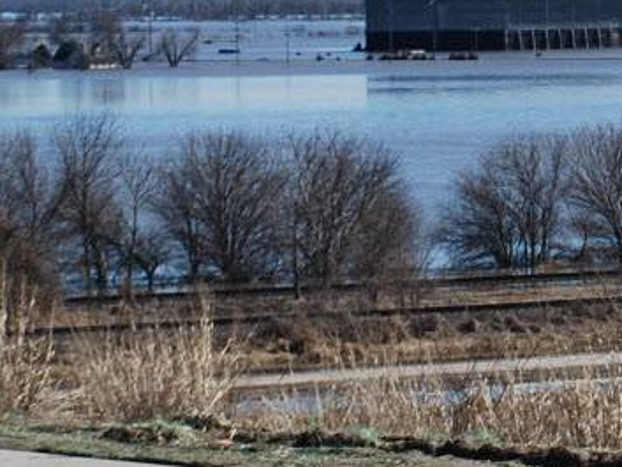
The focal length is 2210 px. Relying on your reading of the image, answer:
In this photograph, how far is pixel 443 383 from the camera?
19.1m

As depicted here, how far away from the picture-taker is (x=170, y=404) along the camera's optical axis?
13566mm

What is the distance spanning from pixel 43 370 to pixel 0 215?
41851mm

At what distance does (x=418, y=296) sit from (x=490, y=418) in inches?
1628

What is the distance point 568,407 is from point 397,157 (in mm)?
60725

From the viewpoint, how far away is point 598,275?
56186mm

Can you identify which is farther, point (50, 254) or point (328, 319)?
point (50, 254)

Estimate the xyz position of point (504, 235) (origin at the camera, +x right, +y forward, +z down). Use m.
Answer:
(5.75, 65.52, 0.05)

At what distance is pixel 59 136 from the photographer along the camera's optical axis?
75.6 metres

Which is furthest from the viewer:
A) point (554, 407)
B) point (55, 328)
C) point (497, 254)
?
point (497, 254)

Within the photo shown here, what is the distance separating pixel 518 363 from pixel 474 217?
47.1m

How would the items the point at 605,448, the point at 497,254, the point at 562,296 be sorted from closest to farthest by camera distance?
the point at 605,448 < the point at 562,296 < the point at 497,254

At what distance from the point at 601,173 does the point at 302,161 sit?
9939 millimetres

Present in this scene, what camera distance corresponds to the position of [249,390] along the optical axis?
34.9 metres

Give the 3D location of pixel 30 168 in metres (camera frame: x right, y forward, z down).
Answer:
(-8.30, 66.05, -1.94)

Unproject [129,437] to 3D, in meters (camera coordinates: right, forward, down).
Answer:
(-0.98, 12.07, 1.11)

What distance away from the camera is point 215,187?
64712 millimetres

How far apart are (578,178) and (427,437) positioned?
5738 cm

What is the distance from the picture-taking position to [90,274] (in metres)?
62.7

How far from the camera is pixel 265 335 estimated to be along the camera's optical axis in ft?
156

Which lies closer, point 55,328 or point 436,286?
point 55,328

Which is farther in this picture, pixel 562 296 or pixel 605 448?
pixel 562 296

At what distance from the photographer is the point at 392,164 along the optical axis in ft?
220
